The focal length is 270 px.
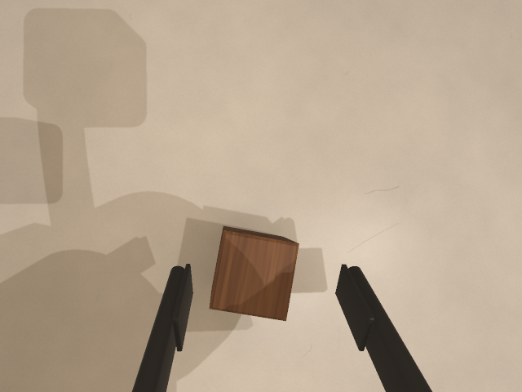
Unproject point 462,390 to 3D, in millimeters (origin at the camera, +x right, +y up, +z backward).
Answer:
(104, -102, -151)

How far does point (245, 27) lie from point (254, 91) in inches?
1.36

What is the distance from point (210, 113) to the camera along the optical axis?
13.8 cm

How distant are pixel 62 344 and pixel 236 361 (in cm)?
8.4

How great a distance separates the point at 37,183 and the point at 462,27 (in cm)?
24.2

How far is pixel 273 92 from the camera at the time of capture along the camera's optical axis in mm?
144

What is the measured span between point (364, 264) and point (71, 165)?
15.7 centimetres

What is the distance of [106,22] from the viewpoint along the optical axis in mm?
133

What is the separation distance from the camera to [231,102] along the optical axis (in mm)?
140

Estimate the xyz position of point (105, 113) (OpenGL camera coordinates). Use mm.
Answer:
(-79, 42, -131)

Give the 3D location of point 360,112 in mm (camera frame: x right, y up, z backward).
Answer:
(53, 45, -151)

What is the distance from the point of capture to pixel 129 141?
13.2 centimetres

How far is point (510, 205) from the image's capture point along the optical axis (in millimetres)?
161

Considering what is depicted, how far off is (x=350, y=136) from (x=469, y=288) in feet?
0.339

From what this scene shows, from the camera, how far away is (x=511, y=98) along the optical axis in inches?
6.46

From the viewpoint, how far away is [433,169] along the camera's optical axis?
155mm

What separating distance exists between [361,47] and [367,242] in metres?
0.105

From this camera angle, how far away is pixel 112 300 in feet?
0.416
